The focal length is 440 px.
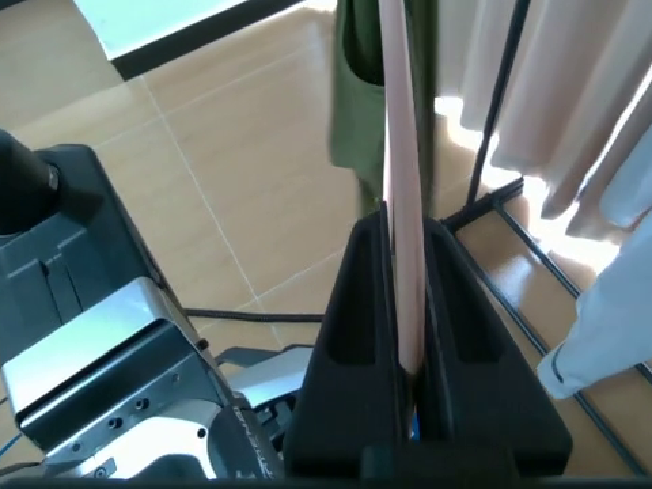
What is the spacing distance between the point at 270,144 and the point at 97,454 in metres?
1.14

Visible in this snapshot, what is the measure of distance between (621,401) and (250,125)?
1262mm

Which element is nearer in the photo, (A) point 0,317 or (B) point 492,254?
(A) point 0,317

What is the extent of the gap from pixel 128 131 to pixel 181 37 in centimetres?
41.0

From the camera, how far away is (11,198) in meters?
0.42

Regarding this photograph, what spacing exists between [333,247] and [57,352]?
0.86 metres

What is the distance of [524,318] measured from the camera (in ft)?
3.38

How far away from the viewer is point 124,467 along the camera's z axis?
0.35 meters

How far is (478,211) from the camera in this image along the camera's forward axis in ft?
3.75

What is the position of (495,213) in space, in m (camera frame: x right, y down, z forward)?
(0.452, -0.081, 1.151)

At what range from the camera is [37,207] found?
0.45 metres

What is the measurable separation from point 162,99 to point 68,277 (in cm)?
131.9

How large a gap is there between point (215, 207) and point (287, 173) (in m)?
0.23

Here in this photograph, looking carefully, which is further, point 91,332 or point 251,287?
point 251,287

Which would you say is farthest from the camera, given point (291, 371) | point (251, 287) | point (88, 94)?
point (88, 94)

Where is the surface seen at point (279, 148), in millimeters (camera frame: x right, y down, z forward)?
(-141, -295, 1389)

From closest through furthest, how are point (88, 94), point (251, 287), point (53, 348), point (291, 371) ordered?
point (53, 348)
point (291, 371)
point (251, 287)
point (88, 94)

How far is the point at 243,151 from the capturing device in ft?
4.63

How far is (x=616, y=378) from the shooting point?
0.92 metres

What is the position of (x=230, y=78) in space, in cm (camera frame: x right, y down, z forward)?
(-32.6, -57.3, 156.3)

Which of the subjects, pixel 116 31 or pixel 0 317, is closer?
pixel 0 317

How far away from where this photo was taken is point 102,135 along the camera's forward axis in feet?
5.16

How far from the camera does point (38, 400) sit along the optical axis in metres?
0.37
